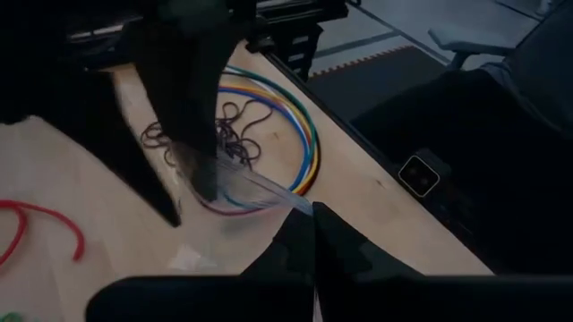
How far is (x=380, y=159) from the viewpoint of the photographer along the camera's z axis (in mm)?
405

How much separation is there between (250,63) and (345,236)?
0.491m

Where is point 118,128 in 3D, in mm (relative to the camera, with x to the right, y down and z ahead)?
(-57, -12, 97)

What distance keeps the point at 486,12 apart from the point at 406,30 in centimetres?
120.6

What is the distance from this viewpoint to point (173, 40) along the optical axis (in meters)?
0.104

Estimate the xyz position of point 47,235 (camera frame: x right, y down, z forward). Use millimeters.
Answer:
(-237, 71, 282)

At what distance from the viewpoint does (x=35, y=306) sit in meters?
0.244

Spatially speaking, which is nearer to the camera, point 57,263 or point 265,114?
point 57,263

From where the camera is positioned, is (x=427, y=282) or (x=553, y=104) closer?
(x=427, y=282)

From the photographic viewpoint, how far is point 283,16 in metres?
0.600

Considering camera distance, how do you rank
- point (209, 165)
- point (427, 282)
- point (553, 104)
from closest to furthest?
1. point (427, 282)
2. point (209, 165)
3. point (553, 104)

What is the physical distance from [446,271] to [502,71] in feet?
1.835

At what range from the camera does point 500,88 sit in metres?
0.592

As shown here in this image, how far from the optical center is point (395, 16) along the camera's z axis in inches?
97.75

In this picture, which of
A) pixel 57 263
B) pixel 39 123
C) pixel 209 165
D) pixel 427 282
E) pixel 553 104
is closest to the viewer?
pixel 427 282

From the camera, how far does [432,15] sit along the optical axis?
2.604 m

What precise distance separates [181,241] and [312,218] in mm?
245

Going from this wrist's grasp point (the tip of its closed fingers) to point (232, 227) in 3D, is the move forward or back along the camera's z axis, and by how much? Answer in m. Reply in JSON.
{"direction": "forward", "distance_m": 0.204}

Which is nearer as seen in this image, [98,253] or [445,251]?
[98,253]

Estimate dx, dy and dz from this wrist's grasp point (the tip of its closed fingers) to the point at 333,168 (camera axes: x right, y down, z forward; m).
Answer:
(0.050, -0.012, 0.276)

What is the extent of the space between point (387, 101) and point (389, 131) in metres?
0.091

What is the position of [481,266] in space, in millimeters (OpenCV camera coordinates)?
(216, 115, 321)

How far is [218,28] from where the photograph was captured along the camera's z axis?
0.106 m

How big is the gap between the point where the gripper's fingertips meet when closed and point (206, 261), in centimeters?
21.4

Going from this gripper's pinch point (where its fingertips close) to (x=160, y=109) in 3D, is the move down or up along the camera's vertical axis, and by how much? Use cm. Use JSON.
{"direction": "up", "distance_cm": 4.3}

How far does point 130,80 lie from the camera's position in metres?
0.446

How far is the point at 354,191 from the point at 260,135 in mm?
148
